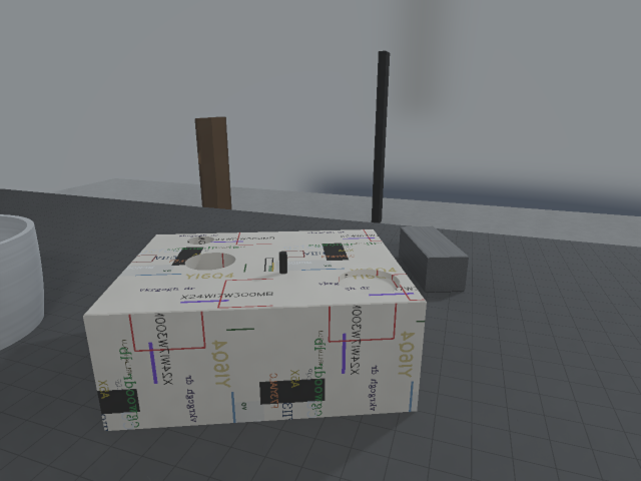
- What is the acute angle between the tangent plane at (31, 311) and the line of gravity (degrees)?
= 8
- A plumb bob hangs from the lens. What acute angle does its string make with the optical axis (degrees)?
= 72
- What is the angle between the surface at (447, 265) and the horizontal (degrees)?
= 90
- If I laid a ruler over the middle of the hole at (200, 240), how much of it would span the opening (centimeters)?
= 1.7
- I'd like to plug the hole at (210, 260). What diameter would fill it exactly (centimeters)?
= 2.8
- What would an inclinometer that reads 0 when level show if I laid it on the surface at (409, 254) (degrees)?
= 90
